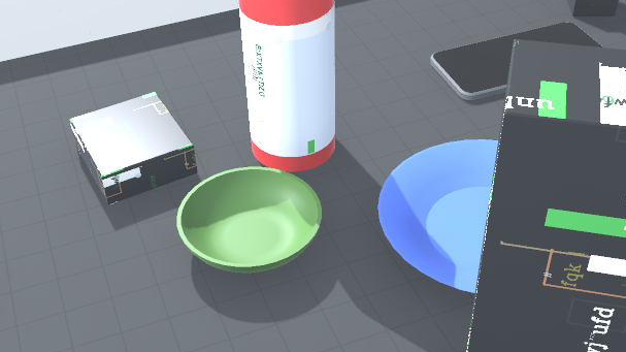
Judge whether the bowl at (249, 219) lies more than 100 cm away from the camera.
No.
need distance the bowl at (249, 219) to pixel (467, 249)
15.8 cm.
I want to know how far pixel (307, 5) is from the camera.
57.6 cm.
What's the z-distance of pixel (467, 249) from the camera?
59.4 cm.
